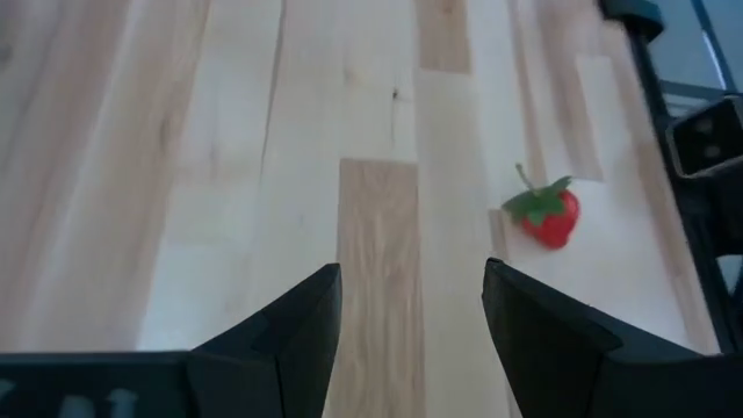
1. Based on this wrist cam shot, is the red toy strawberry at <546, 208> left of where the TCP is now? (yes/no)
no
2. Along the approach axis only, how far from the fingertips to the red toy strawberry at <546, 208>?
around 3.8 in
